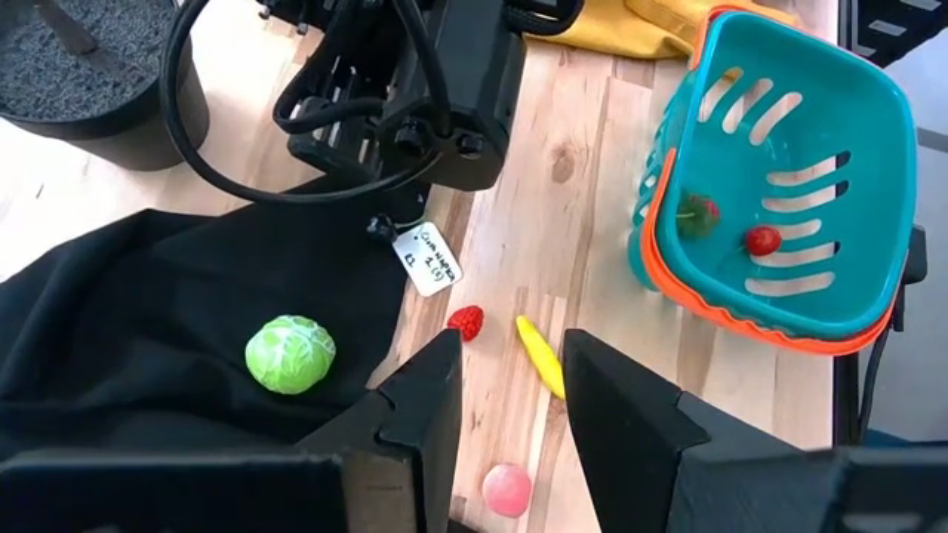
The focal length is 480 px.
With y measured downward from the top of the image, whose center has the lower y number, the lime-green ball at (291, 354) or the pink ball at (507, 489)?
the lime-green ball
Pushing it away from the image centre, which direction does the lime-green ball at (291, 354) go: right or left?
left
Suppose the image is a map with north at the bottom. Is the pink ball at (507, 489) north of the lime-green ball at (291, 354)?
yes
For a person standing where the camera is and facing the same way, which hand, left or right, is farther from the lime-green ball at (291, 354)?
right
